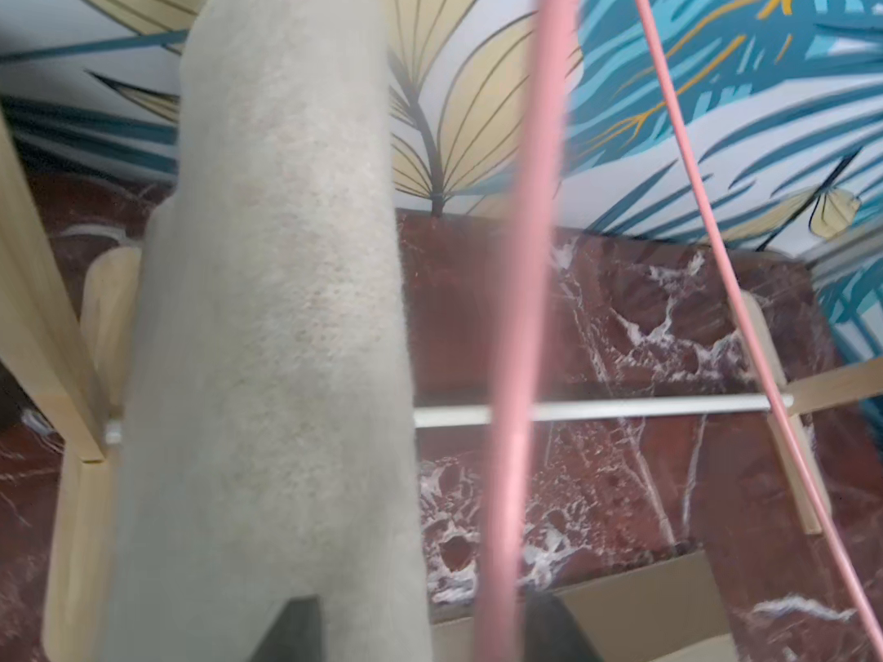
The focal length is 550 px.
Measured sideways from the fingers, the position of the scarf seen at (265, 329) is 3.6 cm to the left.
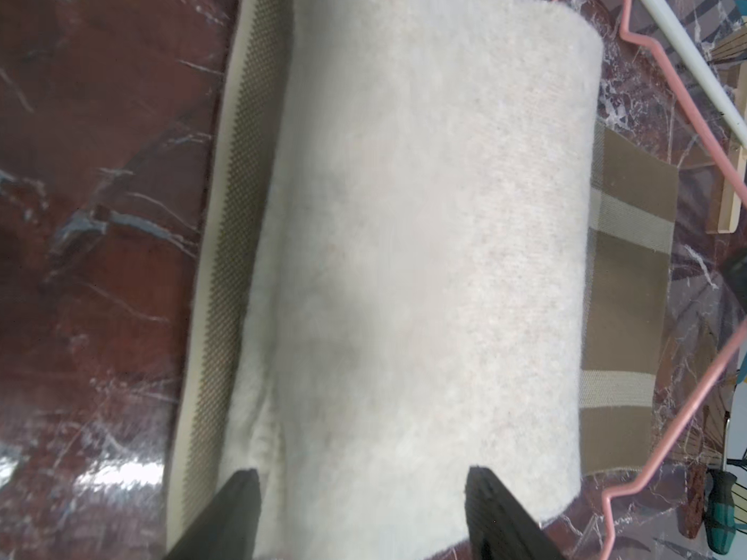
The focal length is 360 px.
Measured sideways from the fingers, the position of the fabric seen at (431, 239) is 3.2 cm to the right.
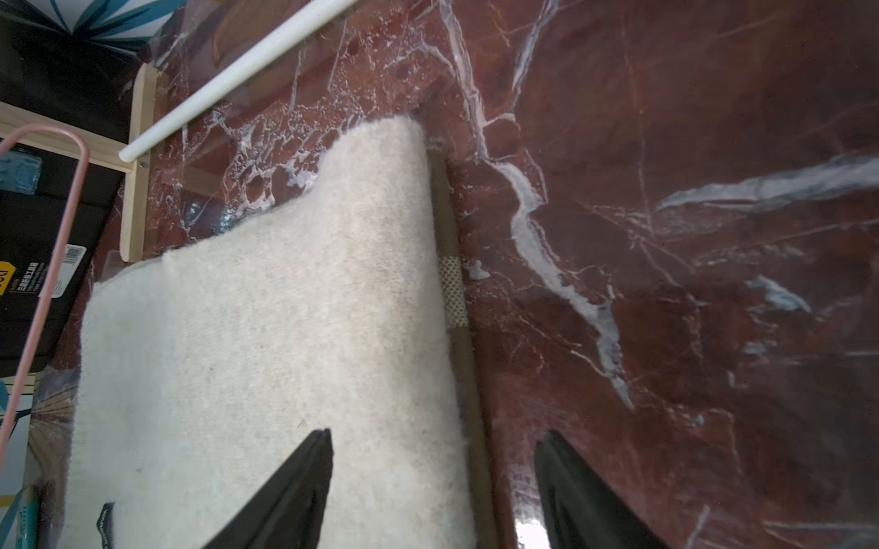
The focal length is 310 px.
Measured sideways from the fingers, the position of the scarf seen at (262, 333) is 10.7 cm to the left.
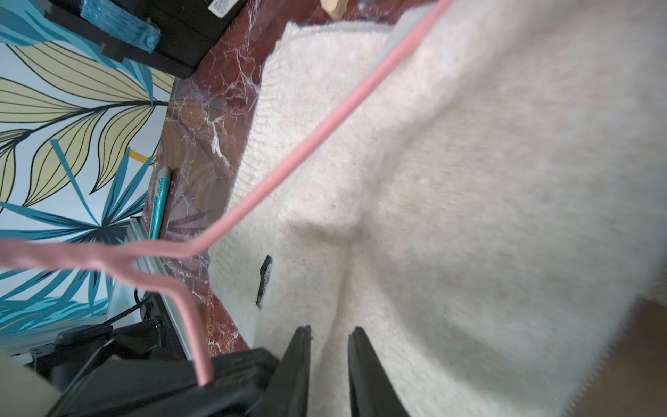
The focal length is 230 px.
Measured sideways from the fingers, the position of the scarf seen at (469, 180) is 6.5 cm to the right.
